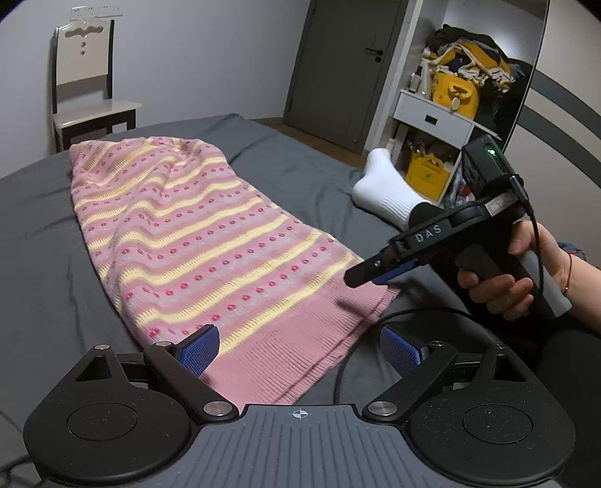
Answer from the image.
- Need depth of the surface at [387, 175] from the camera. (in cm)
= 48.5
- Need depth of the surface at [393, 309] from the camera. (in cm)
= 31.0
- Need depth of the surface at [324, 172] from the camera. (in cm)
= 56.1
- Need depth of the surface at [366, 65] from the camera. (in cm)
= 187.7
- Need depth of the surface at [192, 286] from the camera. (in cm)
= 25.0
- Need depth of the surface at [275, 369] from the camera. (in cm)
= 21.8
